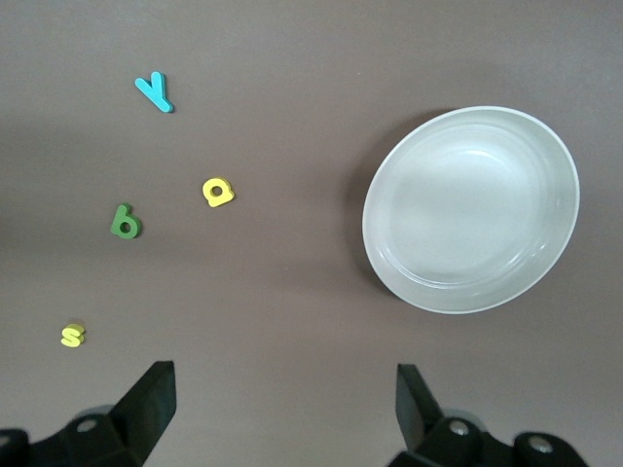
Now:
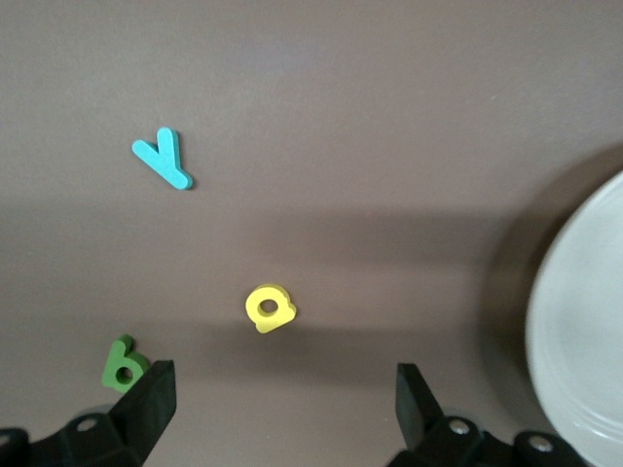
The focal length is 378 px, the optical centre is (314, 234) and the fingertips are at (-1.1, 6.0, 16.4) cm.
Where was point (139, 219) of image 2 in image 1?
[137, 129]
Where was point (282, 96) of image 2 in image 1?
[231, 59]
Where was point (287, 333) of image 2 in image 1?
[228, 208]
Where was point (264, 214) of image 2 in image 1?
[217, 132]
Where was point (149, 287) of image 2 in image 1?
[142, 173]
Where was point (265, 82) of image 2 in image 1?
[221, 48]
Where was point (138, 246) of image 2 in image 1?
[136, 147]
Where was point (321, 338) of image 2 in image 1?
[249, 213]
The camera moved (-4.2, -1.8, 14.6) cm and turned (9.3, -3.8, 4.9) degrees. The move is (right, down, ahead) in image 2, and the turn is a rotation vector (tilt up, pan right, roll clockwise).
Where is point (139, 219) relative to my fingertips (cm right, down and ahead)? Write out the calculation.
Match in image 1: (137, 129)
Lens distortion: small
With the camera's turn undone = (137, 129) rotated by (-9.3, 3.8, -4.9) degrees = (166, 208)
Shift in x = 166 − 139 = 27 px
Pixels from centre = 166 − 314 = -148 px
Depth = (focal length × move right − pixels from centre × move ahead) / shift = (378 × (-4.2) − (-148) × 14.6) / 27 = (-1587.6 − (-2160.8)) / 27 = 573.2 / 27 = 21.2 cm
Right of the camera = (x − centre x) × depth / focal length = (139 − 314) × 21.2 / 378 = -9.8 cm
Down from the camera = (y − centre y) × depth / focal length = (219 − 234) × 21.2 / 378 = -0.8 cm
Offset = (right, down, depth) − fingertips = (-9.8, -0.8, 21.2) − (-1.1, 6.0, 16.4) = (-8.7, -6.8, 4.8) cm
If I closed now, would that point be between the fingertips? no
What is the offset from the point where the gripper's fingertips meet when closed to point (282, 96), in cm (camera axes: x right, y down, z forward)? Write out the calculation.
Match in image 1: (231, 59)
Lens distortion: too large to triangulate
Estimated depth ≈ 19.9 cm
Right of the camera = (x − centre x) × depth / focal length = (282 − 314) × 19.9 / 378 = -1.7 cm
Down from the camera = (y − centre y) × depth / focal length = (96 − 234) × 19.9 / 378 = -7.3 cm
Offset = (right, down, depth) − fingertips = (-1.7, -7.3, 19.9) − (-1.1, 6.0, 16.4) = (-0.6, -13.3, 3.5) cm
If I closed now, would that point be between the fingertips? no
